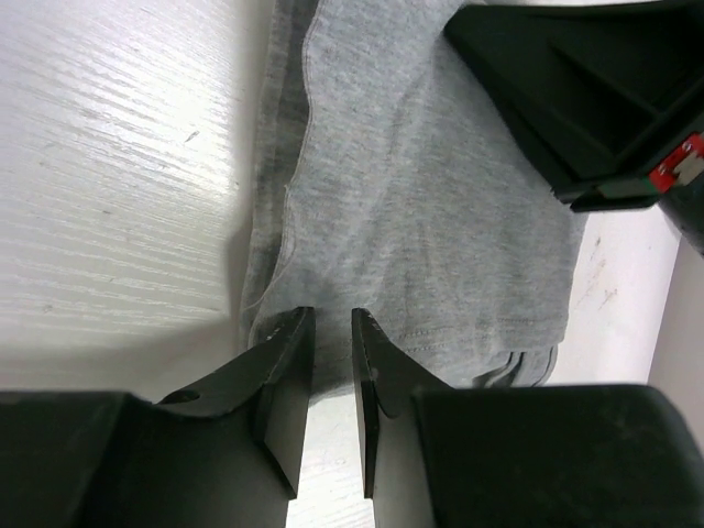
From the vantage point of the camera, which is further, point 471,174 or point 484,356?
point 484,356

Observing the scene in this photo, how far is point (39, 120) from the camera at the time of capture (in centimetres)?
9.8

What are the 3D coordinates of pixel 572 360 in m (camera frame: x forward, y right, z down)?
(0.385, 0.207, 0.081)

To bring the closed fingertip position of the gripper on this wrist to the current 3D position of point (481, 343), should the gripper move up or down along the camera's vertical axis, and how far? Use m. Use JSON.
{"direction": "down", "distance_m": 0.020}

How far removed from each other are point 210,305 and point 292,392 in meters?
0.041

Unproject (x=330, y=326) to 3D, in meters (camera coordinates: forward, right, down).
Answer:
(0.156, -0.005, 0.020)

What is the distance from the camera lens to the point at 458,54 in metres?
0.170

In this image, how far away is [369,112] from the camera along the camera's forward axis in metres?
0.150

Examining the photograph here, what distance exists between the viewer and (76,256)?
0.107m

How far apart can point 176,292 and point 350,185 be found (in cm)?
6.7

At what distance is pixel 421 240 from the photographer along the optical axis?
180 millimetres

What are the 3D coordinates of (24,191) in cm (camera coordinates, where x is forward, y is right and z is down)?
(9.8, -7.4, -1.8)

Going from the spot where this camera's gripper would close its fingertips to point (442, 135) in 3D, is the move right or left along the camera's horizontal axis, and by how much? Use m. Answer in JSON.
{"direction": "right", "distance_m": 0.046}

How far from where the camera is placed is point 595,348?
1.405 feet

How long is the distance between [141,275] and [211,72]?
0.062 m

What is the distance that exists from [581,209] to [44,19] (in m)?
0.196

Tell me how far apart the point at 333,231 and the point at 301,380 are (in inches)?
2.01

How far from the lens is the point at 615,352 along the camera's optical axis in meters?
0.488

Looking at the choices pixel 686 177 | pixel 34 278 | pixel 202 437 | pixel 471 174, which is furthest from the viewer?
pixel 471 174

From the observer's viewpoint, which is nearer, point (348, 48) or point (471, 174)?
point (348, 48)

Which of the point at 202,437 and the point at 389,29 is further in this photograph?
the point at 389,29

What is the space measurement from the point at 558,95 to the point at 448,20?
5.0 centimetres

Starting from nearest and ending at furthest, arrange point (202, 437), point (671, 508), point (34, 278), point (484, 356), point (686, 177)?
point (671, 508)
point (202, 437)
point (34, 278)
point (686, 177)
point (484, 356)

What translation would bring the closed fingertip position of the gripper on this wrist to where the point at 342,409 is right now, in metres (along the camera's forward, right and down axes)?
(0.035, 0.004, 0.044)

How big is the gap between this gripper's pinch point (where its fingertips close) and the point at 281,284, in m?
0.022

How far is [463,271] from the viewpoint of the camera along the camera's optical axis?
0.654ft

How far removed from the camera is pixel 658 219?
524mm
